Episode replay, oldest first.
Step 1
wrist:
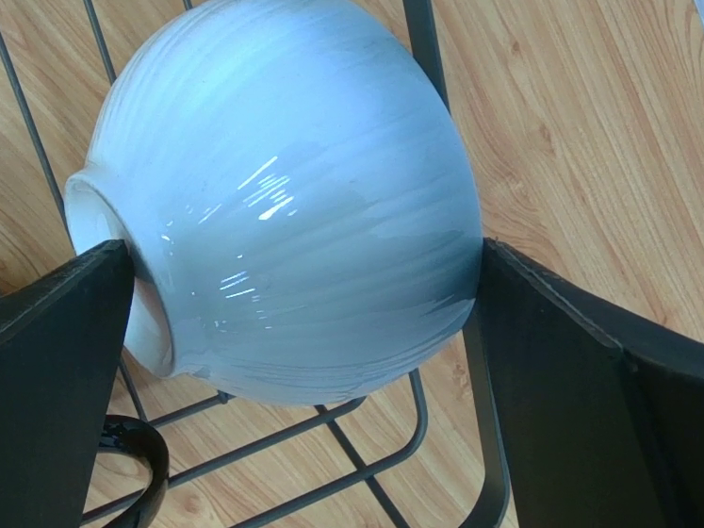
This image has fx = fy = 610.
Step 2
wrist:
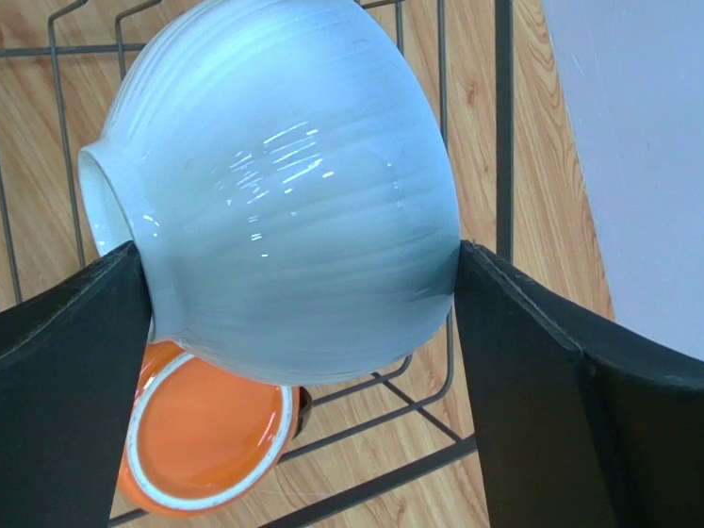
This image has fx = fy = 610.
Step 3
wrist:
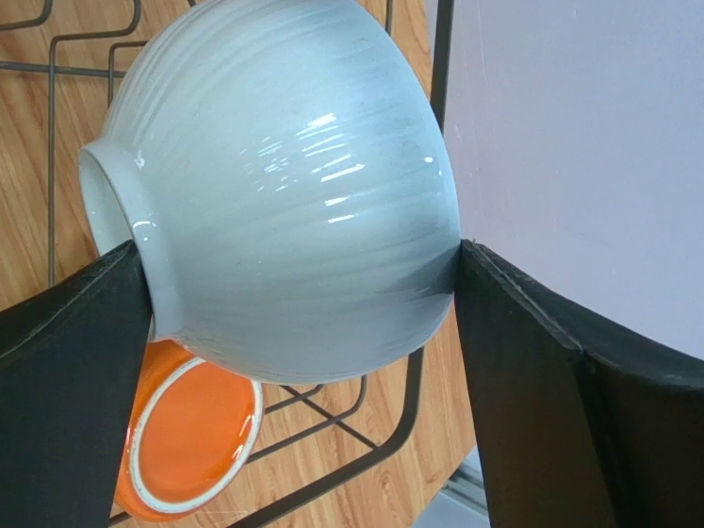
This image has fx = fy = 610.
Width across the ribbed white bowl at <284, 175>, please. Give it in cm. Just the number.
7.2
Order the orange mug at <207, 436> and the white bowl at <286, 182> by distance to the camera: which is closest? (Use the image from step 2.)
white bowl
